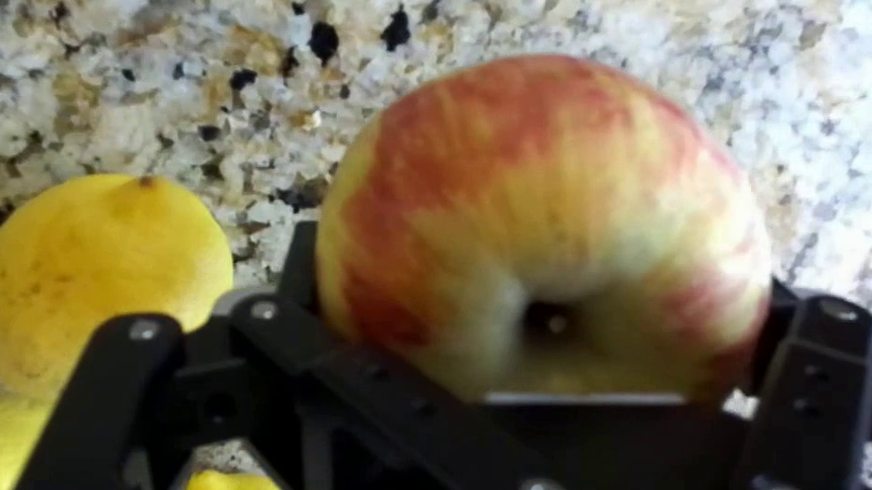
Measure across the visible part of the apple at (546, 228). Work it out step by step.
True size ~ 7.3 cm
Endpoints: (318, 227), (767, 229)
Apparent size = sqrt((767 - 318)**2 + (229 - 227)**2) = 449 px
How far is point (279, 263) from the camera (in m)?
0.22
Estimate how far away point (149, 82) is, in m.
0.20
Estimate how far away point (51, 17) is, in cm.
18.8
